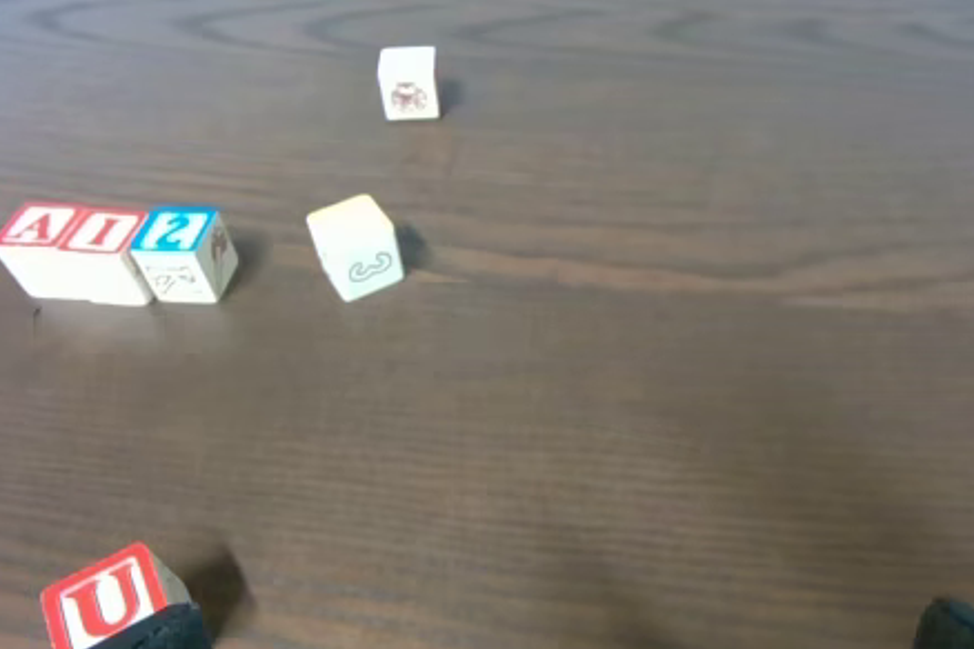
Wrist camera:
**Question:** Find the true width of the pale block near [185, 254]. I need it in cm.
**Answer:** Roughly 4.3 cm.

**Question:** Say the depth of the white block near [408, 63]. I need it in cm.
**Answer:** I'd say 40.1 cm.

**Question:** Would the white block near [408, 63] go between two walls 1.5 cm apart? Answer yes or no.
**Answer:** No.

**Question:** In this picture, how far from the camera is the pale block near [185, 254], in cm?
**Answer:** The pale block near [185, 254] sits about 30.3 cm away.

